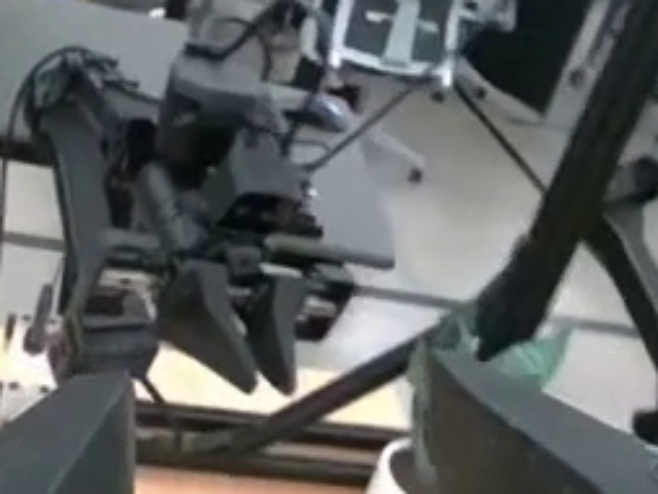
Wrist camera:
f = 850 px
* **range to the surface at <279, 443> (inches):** 34
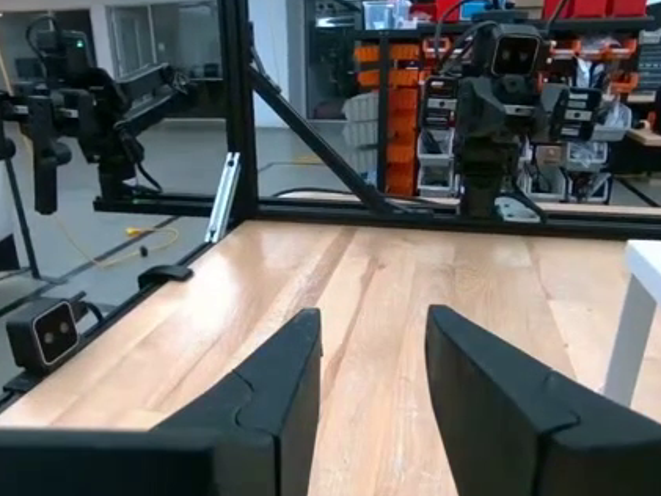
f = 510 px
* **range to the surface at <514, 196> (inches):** 31
